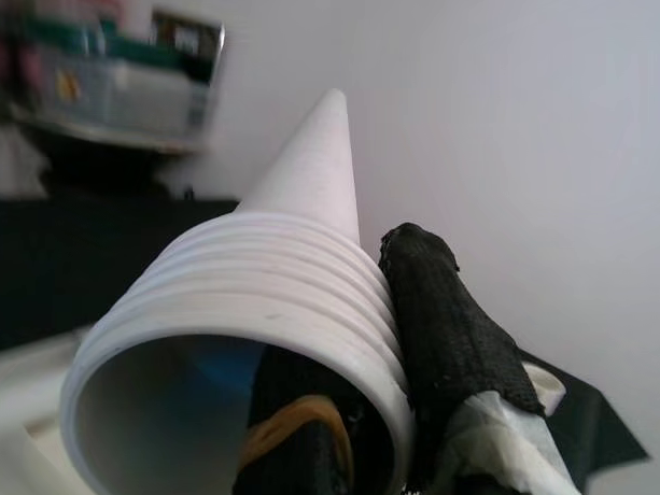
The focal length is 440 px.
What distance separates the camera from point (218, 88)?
0.866 m

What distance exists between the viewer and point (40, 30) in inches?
30.08

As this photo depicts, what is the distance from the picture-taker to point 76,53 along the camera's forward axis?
2.491ft

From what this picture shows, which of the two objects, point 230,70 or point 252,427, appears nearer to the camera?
point 252,427

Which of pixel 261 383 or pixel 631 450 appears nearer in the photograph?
pixel 261 383

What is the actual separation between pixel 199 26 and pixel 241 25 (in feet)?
0.333

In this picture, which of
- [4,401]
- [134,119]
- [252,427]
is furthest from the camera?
[134,119]

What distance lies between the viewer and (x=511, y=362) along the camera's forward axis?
0.202 ft

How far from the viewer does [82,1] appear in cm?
93.6

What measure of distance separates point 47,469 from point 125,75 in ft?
2.404

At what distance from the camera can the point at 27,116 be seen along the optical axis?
750mm

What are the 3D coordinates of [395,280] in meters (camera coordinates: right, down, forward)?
(0.011, 0.006, 0.076)

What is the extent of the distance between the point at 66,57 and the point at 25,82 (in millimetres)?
115

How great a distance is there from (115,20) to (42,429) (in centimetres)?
102.1

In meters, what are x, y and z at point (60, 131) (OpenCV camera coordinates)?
(-0.465, -0.200, 0.755)

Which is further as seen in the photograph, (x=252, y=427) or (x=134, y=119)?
(x=134, y=119)

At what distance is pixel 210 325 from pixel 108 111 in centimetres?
85.9

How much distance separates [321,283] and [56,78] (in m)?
0.915

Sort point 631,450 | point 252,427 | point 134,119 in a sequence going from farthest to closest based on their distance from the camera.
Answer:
1. point 134,119
2. point 631,450
3. point 252,427

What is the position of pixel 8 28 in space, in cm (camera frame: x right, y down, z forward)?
(-59.2, -40.3, 80.4)

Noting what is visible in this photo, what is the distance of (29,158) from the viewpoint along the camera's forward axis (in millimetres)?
791

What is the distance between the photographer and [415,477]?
0.205ft

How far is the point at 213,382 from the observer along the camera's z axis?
9.9cm
